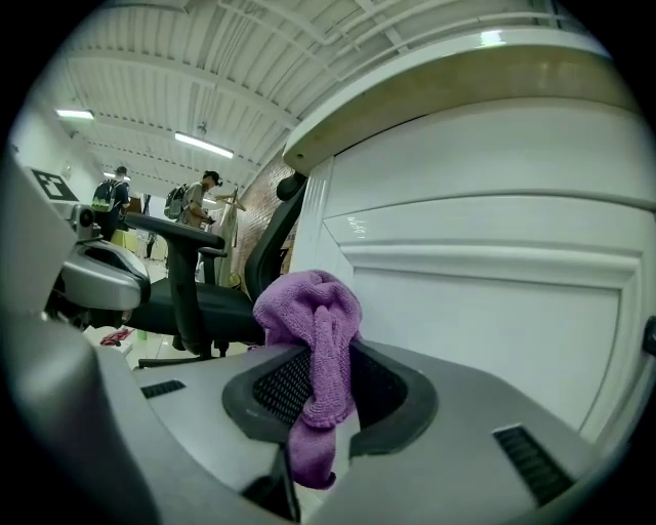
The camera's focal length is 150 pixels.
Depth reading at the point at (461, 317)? 0.07 meters
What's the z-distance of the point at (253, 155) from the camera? 2.77 meters
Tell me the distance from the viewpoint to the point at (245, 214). 2.82 meters
